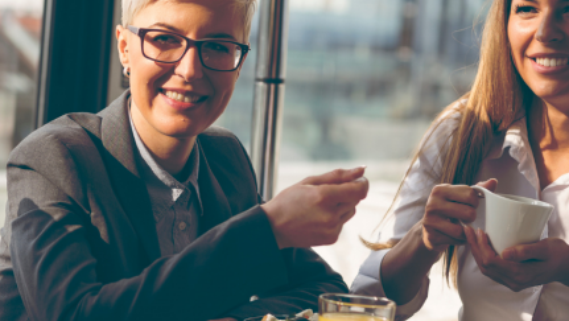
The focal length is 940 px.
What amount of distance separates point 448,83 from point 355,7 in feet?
3.65

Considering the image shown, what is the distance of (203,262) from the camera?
1.21 meters

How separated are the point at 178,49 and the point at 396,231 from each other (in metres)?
0.65

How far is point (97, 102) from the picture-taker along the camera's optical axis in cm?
232

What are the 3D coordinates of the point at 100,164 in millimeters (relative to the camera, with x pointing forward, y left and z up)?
(1471, 290, -6)

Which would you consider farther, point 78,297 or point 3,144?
point 3,144

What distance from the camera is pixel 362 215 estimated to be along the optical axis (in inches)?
186

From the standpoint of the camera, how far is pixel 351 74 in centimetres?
742

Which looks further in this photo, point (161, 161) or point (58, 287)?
point (161, 161)

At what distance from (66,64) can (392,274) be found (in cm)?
104

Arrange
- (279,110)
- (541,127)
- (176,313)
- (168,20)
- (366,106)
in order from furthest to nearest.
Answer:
(366,106)
(279,110)
(541,127)
(168,20)
(176,313)

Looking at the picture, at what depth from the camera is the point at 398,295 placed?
1.71 meters

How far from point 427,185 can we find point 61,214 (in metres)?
0.82

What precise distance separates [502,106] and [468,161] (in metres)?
0.14

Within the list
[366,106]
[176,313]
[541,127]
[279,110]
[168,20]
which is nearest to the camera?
[176,313]

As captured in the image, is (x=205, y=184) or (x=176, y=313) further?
(x=205, y=184)

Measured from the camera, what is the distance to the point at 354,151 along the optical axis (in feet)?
24.0

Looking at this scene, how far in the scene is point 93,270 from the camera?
1296 mm

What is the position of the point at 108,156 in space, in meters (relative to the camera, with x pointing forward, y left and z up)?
(1.51, 0.28, 0.01)

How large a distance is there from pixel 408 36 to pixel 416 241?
630 centimetres

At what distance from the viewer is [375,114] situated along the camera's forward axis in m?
7.54

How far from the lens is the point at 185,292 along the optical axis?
3.97ft

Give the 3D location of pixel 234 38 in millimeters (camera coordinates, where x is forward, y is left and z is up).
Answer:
(1543, 83, 198)
